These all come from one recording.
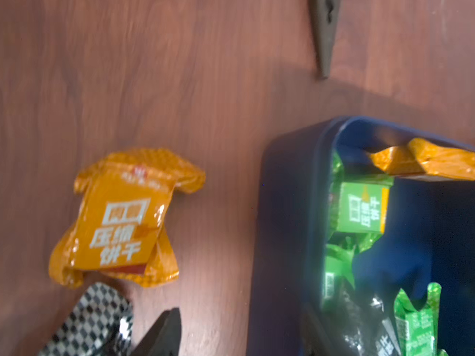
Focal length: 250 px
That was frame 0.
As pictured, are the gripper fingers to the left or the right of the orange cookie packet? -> right
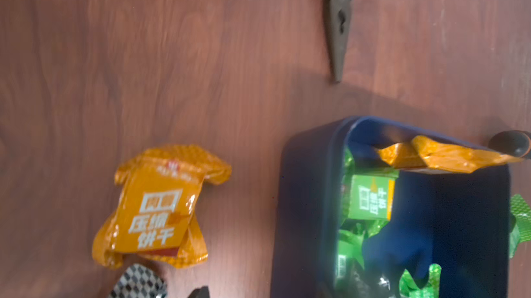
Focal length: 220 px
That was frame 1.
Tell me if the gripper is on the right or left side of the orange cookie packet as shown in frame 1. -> right
